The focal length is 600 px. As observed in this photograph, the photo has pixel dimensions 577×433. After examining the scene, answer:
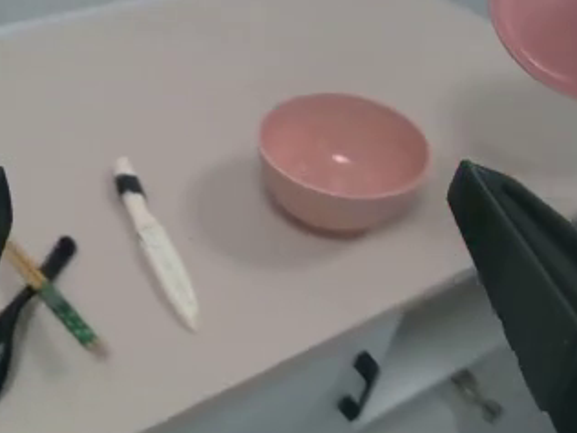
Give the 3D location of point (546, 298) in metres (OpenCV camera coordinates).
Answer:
(0.041, 0.013, 0.104)

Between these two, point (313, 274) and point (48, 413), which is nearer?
point (48, 413)

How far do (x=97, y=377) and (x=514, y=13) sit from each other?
1.476 ft

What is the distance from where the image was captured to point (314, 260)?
0.513 m

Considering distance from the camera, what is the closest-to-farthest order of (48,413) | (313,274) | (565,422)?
(565,422) < (48,413) < (313,274)

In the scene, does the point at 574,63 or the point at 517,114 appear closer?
the point at 574,63

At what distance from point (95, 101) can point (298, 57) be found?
0.267m

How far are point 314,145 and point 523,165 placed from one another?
0.745ft

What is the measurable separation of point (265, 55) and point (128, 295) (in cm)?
41.2

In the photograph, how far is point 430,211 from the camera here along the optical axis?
0.580m

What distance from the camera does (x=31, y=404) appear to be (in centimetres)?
37.9

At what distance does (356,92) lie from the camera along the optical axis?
0.721 metres

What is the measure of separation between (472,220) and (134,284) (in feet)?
1.233

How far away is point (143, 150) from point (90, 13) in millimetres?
319

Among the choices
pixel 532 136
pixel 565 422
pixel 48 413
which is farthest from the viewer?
pixel 532 136

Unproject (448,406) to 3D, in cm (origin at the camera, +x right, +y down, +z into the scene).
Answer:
(29.2, 35.8, 118.9)

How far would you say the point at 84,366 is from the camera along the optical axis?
0.405 metres

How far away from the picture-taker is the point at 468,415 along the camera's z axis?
1149mm

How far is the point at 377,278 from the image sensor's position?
0.508 metres

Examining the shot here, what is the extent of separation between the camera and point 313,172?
22.55 inches

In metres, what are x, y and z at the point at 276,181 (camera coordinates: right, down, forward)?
(-0.012, -0.028, 0.488)

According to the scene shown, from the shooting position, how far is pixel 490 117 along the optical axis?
0.716 metres
